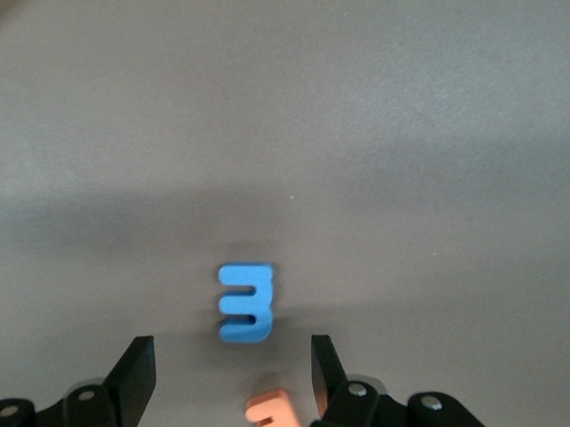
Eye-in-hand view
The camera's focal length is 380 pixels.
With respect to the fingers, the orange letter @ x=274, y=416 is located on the right.
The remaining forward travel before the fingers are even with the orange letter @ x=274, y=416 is 1 cm.
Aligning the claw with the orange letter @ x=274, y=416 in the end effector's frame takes 2 cm right and 4 cm down.
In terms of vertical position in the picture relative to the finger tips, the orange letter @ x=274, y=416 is further down.
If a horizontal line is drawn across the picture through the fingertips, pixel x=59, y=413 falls below it.
